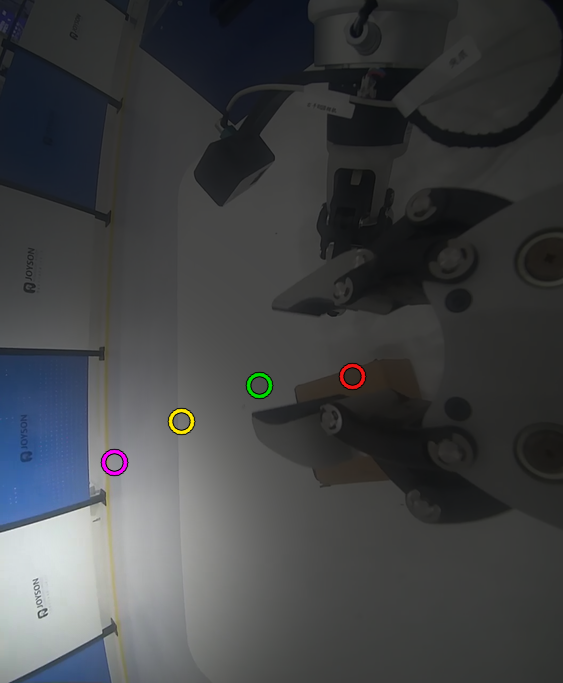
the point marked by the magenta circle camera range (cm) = 244.7
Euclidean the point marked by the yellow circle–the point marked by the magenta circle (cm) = 264.1
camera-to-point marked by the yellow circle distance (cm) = 47.8
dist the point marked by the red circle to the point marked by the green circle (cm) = 19.1
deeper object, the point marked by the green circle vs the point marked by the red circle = point marked by the green circle
